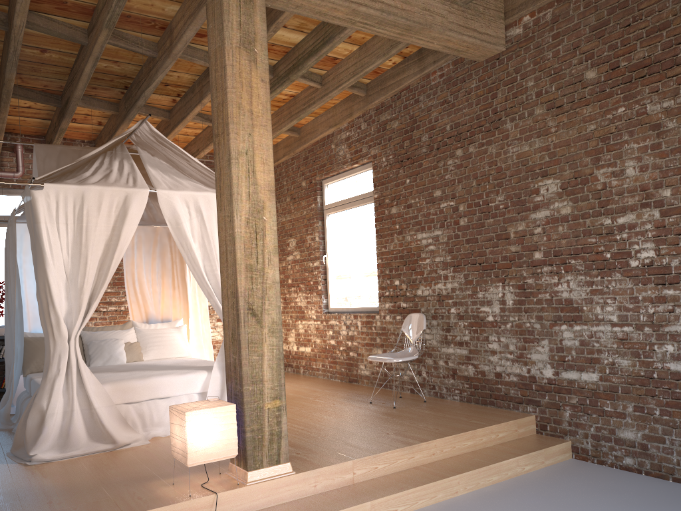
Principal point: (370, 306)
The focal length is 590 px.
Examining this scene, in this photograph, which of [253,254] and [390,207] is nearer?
[253,254]

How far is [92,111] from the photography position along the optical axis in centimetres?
688

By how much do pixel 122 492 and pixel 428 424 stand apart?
2.43 m

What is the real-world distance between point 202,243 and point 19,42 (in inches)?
82.5

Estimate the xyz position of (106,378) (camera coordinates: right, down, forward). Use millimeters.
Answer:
(-2318, 633, 5163)

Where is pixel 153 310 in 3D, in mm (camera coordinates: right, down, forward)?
(-2605, 50, 7083)

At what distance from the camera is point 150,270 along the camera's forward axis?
710 centimetres

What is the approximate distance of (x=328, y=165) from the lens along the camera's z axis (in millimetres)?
7605

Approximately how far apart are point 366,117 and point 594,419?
4.24 m

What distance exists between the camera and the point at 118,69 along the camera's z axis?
19.2 feet

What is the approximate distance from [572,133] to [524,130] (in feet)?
1.62

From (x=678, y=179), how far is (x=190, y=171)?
406 centimetres

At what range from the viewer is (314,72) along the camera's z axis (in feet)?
20.7

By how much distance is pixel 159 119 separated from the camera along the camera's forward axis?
731 cm

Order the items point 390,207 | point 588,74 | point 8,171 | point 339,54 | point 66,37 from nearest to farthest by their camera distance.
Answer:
point 588,74, point 66,37, point 339,54, point 390,207, point 8,171

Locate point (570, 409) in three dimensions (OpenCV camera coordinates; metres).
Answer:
(1.64, 0.84, 4.77)

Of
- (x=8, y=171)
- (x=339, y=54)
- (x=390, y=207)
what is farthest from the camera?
(x=8, y=171)

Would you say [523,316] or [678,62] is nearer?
[678,62]

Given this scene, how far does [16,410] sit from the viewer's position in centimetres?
609

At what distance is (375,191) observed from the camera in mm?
6802

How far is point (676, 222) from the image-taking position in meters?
3.99

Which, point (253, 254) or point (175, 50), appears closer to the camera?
point (253, 254)

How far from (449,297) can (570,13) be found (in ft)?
8.74
